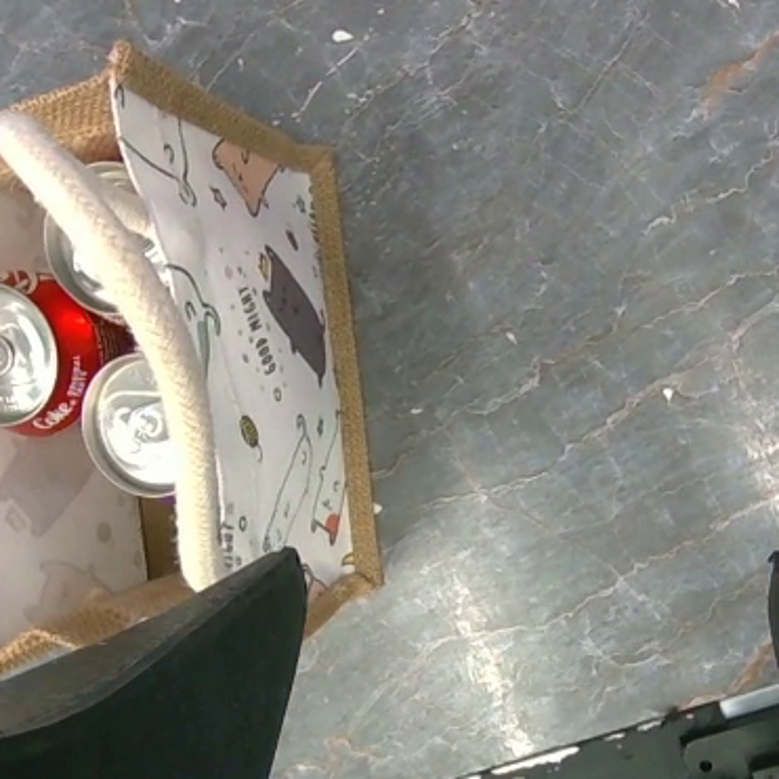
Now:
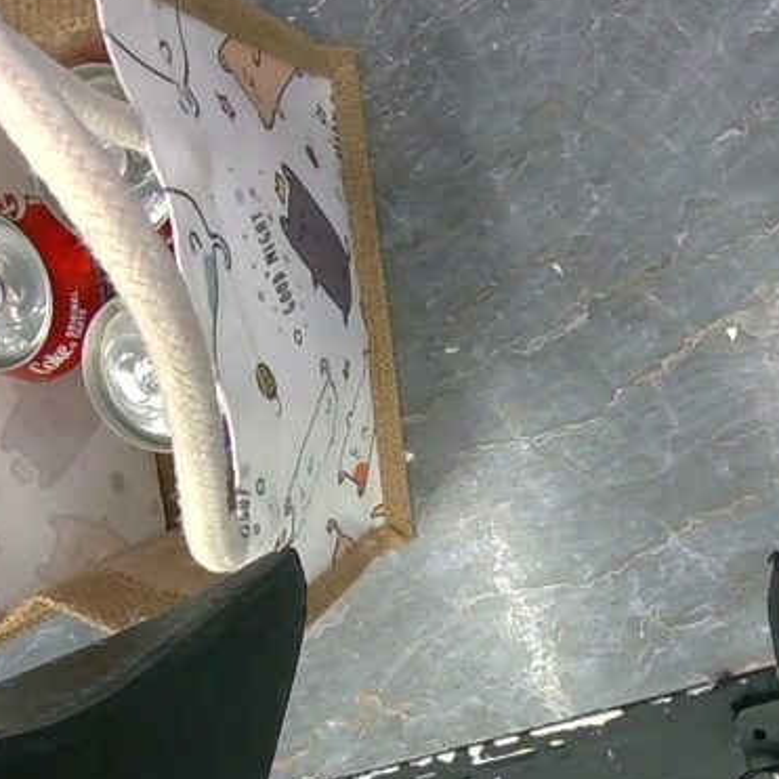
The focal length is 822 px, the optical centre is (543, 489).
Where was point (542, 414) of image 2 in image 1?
[499, 469]
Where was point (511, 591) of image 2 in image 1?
[472, 634]
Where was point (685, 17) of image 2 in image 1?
[619, 123]
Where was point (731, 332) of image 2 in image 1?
[667, 393]
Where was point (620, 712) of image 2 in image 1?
[576, 749]
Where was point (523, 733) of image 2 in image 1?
[485, 772]
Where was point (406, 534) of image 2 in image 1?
[374, 581]
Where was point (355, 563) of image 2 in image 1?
[327, 605]
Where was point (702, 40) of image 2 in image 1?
[634, 143]
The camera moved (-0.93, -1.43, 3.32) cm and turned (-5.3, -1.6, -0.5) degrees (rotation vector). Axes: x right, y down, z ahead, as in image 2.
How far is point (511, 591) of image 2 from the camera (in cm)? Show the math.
Same point in image 1: (472, 634)
Lens distortion: small
Corrected for the turn = (472, 634) rotated by (5.3, 1.6, 0.5) degrees = (495, 556)
Parallax in y = 556 - 591 = -35 px
Pixels from centre = 556 - 489 = 67 px
Depth = (focal length * move down - pixels from centre * move ahead) / parallax = (822 * (-1.43) - 67 * 3.32) / (-35) = (-1175.46 - 222.44) / (-35) = -1397.9 / (-35) = 39.9 cm
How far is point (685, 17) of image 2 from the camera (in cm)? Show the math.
Same point in image 1: (619, 123)
Lens distortion: small
Corrected for the turn = (619, 123) rotated by (5.3, 1.6, 0.5) degrees = (650, 27)
Parallax in x = 650 - 685 = -35 px
Pixels from centre = 650 - 543 = 107 px
Depth = (focal length * move right - pixels from centre * move ahead) / parallax = (822 * (-0.93) - 107 * 3.32) / (-35) = (-764.46 - 355.24) / (-35) = -1119.7 / (-35) = 32.0 cm
